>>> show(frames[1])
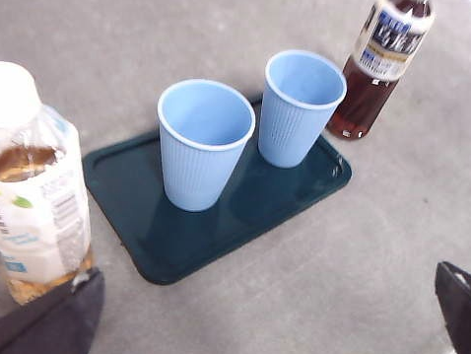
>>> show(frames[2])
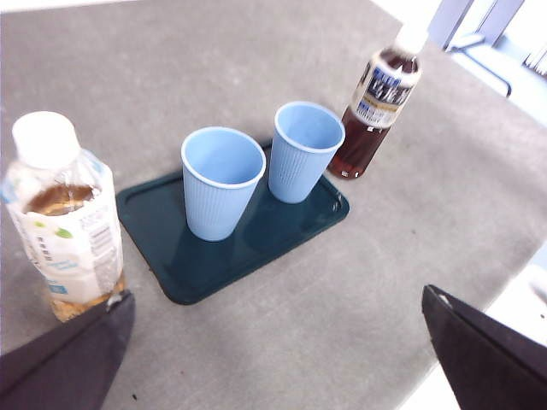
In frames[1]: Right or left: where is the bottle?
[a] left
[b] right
a

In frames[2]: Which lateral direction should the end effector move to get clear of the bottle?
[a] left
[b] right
b

